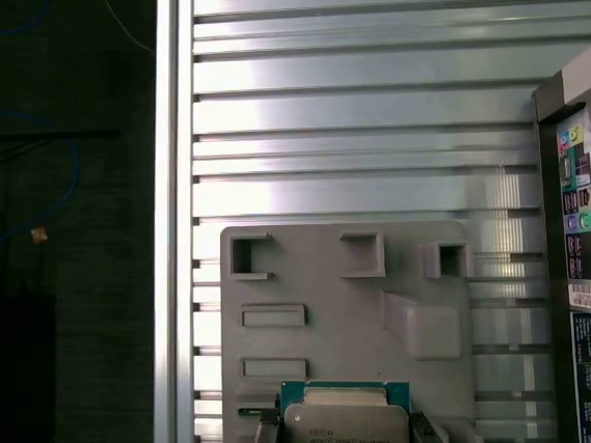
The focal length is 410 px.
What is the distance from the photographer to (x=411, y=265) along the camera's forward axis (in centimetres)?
36.3

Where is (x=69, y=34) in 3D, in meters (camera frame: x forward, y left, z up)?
(1.311, 0.734, 0.606)

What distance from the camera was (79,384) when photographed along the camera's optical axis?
1.194 m

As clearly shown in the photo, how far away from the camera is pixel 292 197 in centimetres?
38.2

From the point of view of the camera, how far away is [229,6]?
402mm

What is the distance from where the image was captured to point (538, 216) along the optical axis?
36.9 cm

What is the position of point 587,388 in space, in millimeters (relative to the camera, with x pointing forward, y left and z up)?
(335, -237, -136)

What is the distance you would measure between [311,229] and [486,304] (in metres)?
0.168

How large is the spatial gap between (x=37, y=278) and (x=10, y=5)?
2.976 feet

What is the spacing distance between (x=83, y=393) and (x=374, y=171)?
1.214 m

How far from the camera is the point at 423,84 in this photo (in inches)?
15.20

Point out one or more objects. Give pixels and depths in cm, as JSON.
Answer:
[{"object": "tray", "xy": [365, 311], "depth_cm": 36.0}, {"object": "cpu", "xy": [343, 435], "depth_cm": 12.2}]

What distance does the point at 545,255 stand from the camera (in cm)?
35.1

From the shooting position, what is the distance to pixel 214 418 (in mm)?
364

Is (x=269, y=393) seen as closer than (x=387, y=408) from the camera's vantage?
No

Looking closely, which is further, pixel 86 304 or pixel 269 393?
pixel 86 304

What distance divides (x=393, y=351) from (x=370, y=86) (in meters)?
0.241

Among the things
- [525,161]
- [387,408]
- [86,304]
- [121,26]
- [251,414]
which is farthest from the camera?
[121,26]
